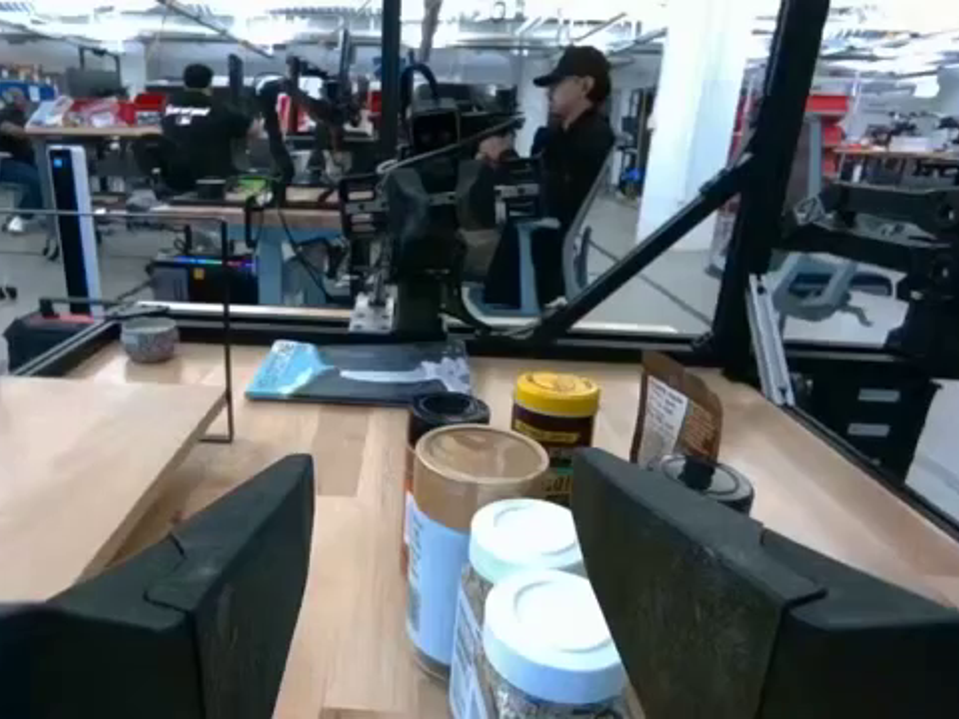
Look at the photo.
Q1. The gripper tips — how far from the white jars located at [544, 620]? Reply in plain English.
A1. Around 115 millimeters to the white jars located at [544, 620].

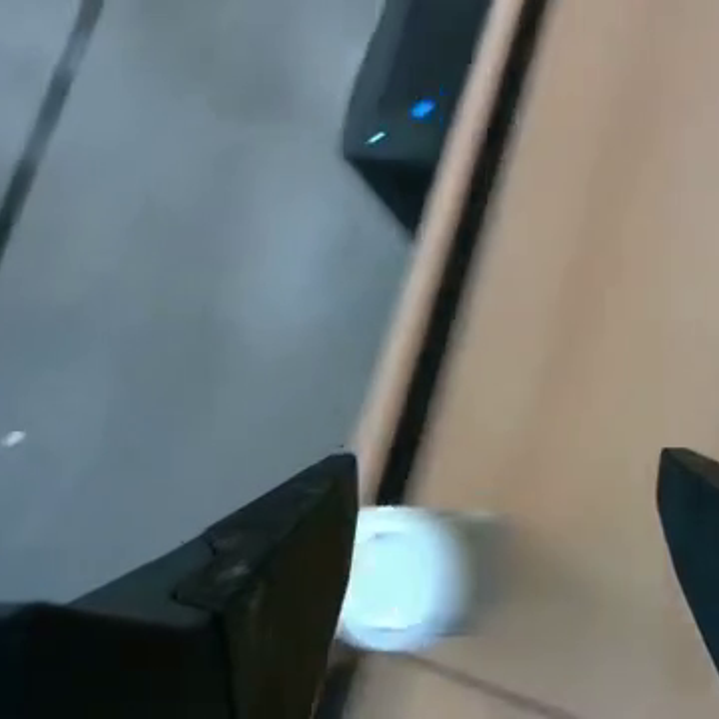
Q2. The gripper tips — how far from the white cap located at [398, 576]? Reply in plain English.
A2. Around 121 millimeters to the white cap located at [398, 576].

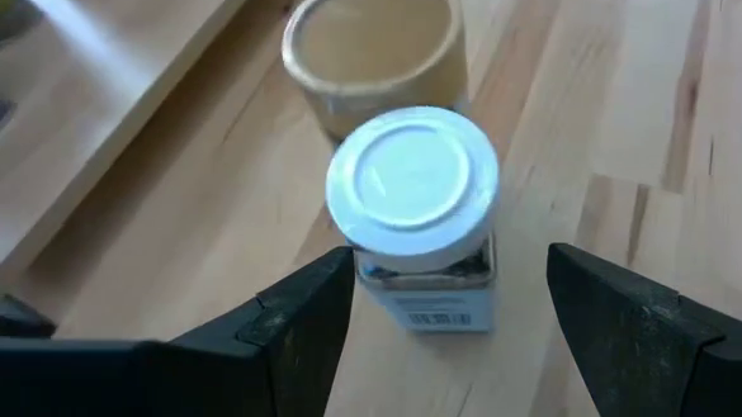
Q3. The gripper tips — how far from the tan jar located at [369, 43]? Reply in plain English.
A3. Around 81 millimeters to the tan jar located at [369, 43].

